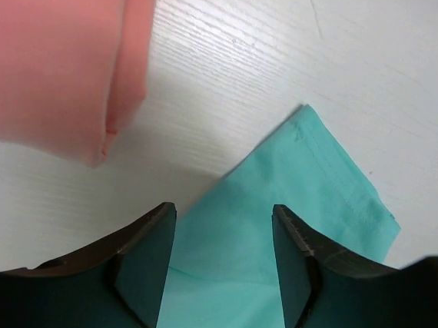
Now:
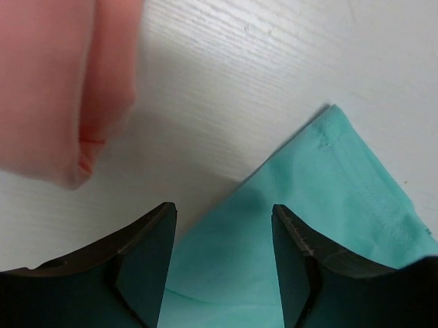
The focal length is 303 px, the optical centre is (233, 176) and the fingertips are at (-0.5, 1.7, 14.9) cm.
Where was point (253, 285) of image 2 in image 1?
[240, 263]
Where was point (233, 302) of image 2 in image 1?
[222, 279]
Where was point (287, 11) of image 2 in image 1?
[267, 28]
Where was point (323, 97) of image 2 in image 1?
[298, 99]
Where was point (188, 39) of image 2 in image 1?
[186, 49]
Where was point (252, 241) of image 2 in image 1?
[239, 223]
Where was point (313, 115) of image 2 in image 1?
[289, 113]
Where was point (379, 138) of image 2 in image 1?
[346, 134]
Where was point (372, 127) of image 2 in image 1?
[339, 124]
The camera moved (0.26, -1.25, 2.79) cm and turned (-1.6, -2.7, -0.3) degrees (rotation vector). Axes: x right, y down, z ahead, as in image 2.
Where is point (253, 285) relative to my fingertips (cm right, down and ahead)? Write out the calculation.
Same point in image 1: (240, 263)
Lens distortion: small
With the camera's turn undone = (240, 263) rotated by (1.6, 2.7, 0.3) degrees = (254, 254)
Disparity in y = 254 − 285 = -31 px
Pixels from centre = 254 − 176 = 78 px
Depth = (focal length × move down − pixels from centre × move ahead) / disparity = (303 × (-1.25) − 78 × 2.79) / (-31) = (-378.75 − 217.62) / (-31) = -596.37 / (-31) = 19.2 cm
Right of the camera = (x − centre x) × depth / focal length = (253 − 233) × 19.2 / 303 = 1.3 cm
Down from the camera = (y − centre y) × depth / focal length = (285 − 176) × 19.2 / 303 = 6.9 cm
Offset = (right, down, depth) − fingertips = (1.3, 6.9, 19.2) − (-0.5, 1.7, 14.9) = (1.8, 5.2, 4.3) cm
Between the fingers? no
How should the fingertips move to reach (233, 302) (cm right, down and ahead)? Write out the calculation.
Same point in image 1: (222, 279)
Lens distortion: small
With the camera's turn undone = (222, 279) rotated by (1.6, 2.7, 0.3) degrees = (236, 270)
Disparity in y = 270 − 302 = -32 px
Pixels from centre = 270 − 176 = 94 px
Depth = (focal length × move down − pixels from centre × move ahead) / disparity = (303 × (-1.25) − 94 × 2.79) / (-32) = (-378.75 − 262.26) / (-32) = -641.01 / (-32) = 20.0 cm
Right of the camera = (x − centre x) × depth / focal length = (233 − 233) × 20.0 / 303 = 0.0 cm
Down from the camera = (y − centre y) × depth / focal length = (302 − 176) × 20.0 / 303 = 8.3 cm
Offset = (right, down, depth) − fingertips = (0.0, 8.3, 20.0) − (-0.5, 1.7, 14.9) = (0.5, 6.6, 5.1) cm
Between the fingers? no
